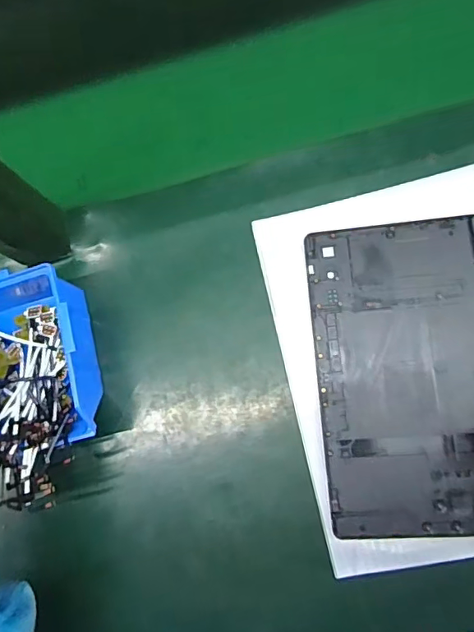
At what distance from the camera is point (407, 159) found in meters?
0.407

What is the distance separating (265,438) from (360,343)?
0.346 feet

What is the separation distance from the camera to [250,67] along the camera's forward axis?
0.457 meters

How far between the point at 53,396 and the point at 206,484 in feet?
0.470

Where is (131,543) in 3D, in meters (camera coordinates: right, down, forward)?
(-0.084, 0.181, 0.391)

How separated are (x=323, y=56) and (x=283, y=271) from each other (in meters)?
0.220

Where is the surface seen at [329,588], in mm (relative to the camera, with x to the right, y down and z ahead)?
(67, 200, 366)

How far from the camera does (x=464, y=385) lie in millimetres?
375

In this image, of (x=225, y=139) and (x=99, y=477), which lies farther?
(x=225, y=139)

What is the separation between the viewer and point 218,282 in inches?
16.38

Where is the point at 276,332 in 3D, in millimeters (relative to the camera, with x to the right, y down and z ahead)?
(32, 14, 403)

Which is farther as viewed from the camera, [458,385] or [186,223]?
[186,223]

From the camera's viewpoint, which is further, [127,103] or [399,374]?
[127,103]

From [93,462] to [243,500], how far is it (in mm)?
129

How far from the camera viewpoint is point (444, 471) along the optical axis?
0.367 meters

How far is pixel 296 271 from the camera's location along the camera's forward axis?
40.5 centimetres

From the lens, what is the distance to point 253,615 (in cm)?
37.4

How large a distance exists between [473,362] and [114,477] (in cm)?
29.6

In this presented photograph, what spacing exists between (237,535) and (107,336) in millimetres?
193

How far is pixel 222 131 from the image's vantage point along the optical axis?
1.497 feet

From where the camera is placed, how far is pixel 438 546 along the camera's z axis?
0.359 metres
